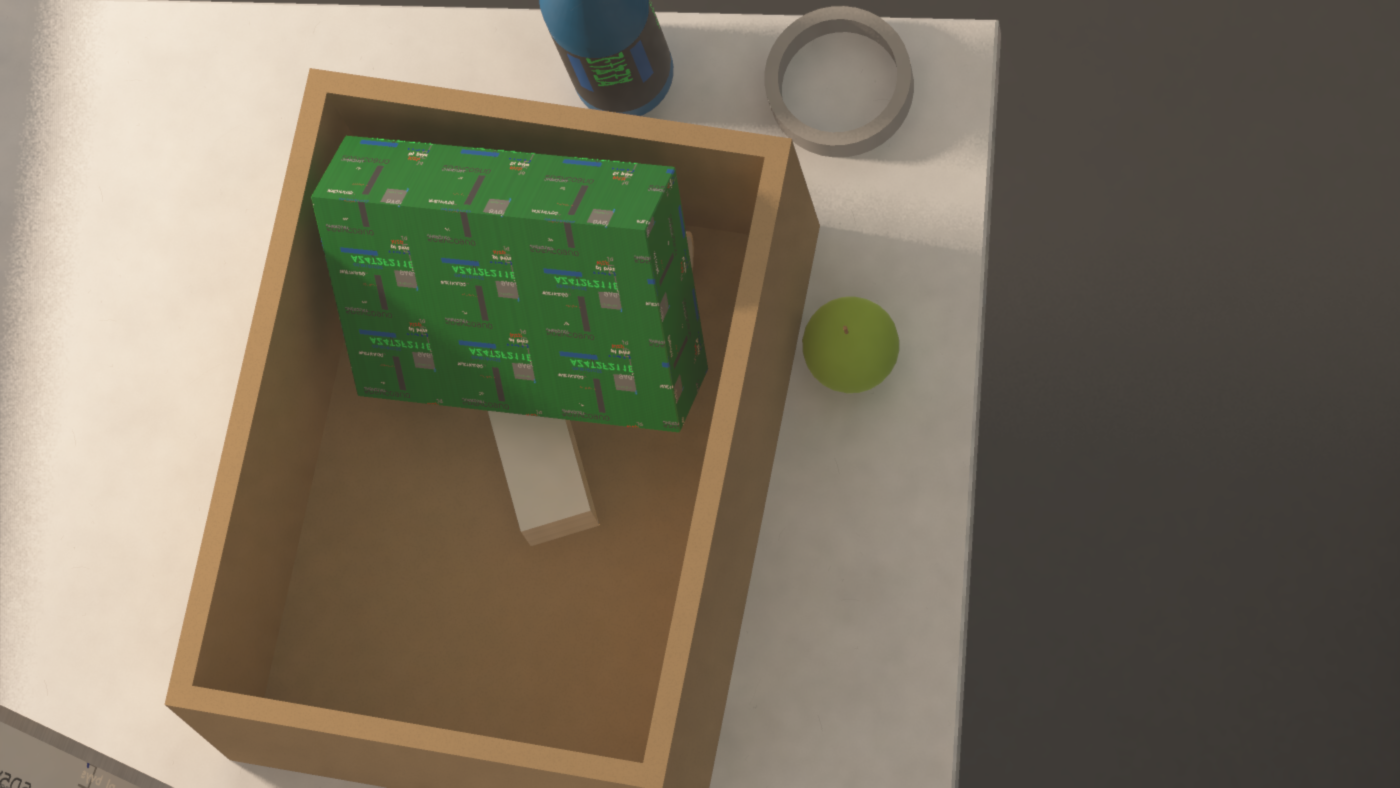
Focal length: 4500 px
Which is at a greater distance from the camera, point (590,181) or point (315,0)? Tell me briefly.

I'd go with point (315,0).

how far point (590,181) from point (211,771)
(in centimetres) Tell me briefly.

It's about 45cm.

I'd like the distance from the camera to the box at pixel (513,282). (in centimetres) Tell me briefly.

Around 268cm.

Could you estimate how far point (211,771) is from the camera? (in centimetres) Tell me briefly.

Its depth is about 280cm.

How far apart, point to point, are the box at pixel (513,282) and point (315,0)? (in centimetres) Tell me briefly.

Approximately 120cm.

How far does the camera sit from point (435,258)? (in centimetres) Tell me briefly.

269cm from the camera.

